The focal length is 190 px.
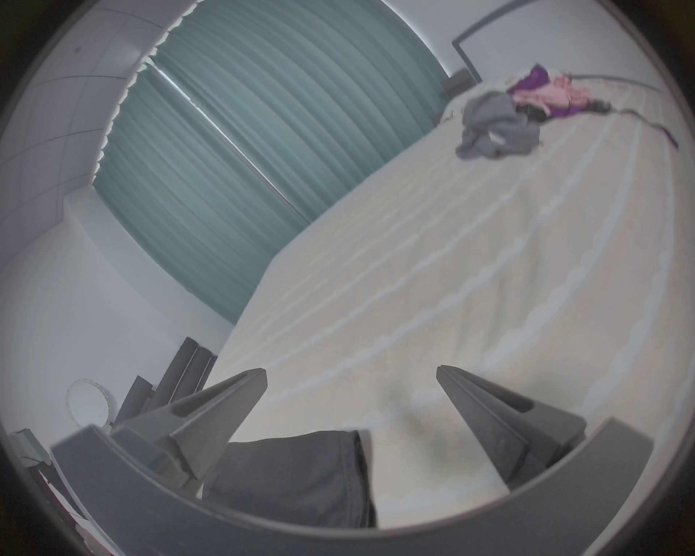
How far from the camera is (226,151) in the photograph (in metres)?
1.15

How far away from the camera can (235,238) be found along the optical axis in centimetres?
156.7

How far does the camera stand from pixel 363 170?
4.412 feet

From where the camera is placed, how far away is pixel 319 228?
0.91 m

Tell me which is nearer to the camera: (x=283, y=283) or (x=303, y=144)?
(x=283, y=283)

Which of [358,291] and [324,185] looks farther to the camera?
[324,185]

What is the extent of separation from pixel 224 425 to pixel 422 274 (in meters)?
0.24

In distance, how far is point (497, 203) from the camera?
8.38 inches

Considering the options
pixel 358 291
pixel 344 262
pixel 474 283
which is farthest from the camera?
pixel 344 262

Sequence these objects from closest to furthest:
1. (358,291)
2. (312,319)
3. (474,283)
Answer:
(474,283), (358,291), (312,319)

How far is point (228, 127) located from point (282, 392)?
1.75 meters

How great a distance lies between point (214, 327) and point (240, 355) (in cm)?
189.2

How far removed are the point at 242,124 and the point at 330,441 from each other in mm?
1779

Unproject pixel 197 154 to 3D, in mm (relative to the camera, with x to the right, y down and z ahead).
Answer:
(-1232, -1025, 1111)

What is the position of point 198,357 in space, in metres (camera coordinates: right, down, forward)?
(-1.535, 0.819, 1.539)

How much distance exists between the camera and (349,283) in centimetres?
34.2

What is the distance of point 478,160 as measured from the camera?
32.0cm

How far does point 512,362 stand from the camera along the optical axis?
0.11 metres

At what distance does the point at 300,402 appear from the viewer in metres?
0.22

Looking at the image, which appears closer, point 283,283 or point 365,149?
point 283,283

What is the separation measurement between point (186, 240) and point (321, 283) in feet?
6.32

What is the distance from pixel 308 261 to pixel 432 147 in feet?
2.23

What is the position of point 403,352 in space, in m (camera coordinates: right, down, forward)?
(0.058, 0.076, 0.181)
